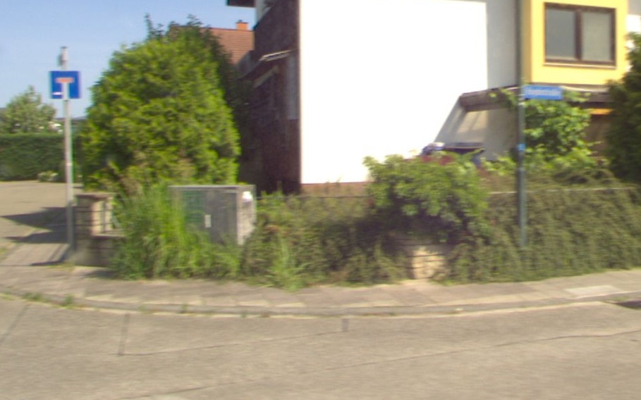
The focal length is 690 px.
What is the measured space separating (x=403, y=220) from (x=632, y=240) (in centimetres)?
307

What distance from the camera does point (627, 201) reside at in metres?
8.73

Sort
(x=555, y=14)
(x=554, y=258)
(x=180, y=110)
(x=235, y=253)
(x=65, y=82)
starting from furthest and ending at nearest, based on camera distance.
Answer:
1. (x=555, y=14)
2. (x=180, y=110)
3. (x=65, y=82)
4. (x=235, y=253)
5. (x=554, y=258)

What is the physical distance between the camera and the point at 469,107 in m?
15.5

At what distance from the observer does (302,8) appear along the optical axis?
14.7 m

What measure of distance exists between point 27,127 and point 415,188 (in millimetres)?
77679

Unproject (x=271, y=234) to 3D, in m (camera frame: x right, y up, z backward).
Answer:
(-0.58, -0.41, -8.91)

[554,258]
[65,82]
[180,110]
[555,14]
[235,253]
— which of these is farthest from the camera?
[555,14]

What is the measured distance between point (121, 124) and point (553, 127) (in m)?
8.30

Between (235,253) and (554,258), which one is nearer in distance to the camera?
(554,258)

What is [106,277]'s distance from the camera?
31.8 feet

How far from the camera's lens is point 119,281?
30.0ft

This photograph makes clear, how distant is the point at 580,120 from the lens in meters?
13.0

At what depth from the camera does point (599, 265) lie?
8227 millimetres

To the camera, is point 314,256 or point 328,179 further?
point 328,179

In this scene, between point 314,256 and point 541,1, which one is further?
point 541,1

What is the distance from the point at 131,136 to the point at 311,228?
6.41 metres

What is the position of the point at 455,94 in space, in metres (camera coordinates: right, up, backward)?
(3.12, 2.34, -15.57)

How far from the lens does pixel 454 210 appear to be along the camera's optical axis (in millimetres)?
7881

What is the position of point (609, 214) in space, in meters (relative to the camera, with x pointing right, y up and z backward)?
(3.78, -0.20, -8.66)

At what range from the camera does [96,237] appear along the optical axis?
34.7ft

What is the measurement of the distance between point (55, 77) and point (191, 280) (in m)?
3.97

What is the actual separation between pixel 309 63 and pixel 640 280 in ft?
29.2
